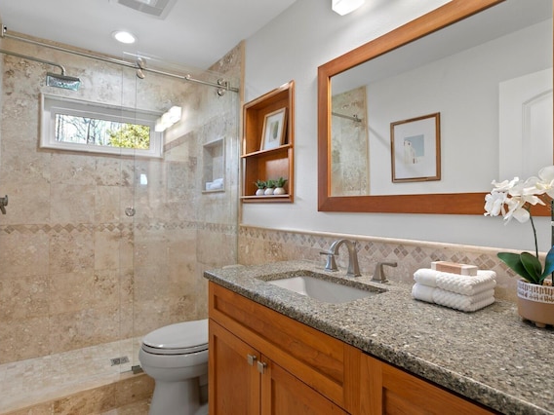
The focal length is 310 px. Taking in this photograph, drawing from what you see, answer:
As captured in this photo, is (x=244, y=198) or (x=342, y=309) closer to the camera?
(x=342, y=309)

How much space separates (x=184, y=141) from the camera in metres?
2.29

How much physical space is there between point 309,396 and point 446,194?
0.85 metres

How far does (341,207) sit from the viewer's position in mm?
1551

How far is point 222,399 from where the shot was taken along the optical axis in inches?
52.4

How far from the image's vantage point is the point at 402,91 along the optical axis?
132 cm

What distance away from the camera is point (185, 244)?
2.35 meters

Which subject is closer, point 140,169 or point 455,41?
point 455,41

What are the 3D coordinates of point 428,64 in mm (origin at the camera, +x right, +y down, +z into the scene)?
(600, -567, 1239)

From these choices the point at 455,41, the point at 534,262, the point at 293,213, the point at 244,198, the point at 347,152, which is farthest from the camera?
the point at 244,198

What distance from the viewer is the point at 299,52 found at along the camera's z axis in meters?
1.85

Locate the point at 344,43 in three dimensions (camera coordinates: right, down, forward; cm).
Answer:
(34, -83, 156)

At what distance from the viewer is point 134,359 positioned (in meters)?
2.07

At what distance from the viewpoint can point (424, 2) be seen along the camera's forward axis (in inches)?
48.8

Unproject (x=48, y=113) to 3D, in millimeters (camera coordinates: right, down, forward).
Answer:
(-1835, -756, 2456)

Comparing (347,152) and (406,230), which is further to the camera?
(347,152)

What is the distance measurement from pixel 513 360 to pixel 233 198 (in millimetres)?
1991

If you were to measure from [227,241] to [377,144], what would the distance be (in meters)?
1.40

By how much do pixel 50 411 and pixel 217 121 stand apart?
6.89ft

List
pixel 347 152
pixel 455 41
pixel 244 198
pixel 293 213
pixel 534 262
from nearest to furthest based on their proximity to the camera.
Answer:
pixel 534 262, pixel 455 41, pixel 347 152, pixel 293 213, pixel 244 198

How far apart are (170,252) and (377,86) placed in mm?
1762

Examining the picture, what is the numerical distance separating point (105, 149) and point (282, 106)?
64.2 inches

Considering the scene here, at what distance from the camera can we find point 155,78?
7.19ft
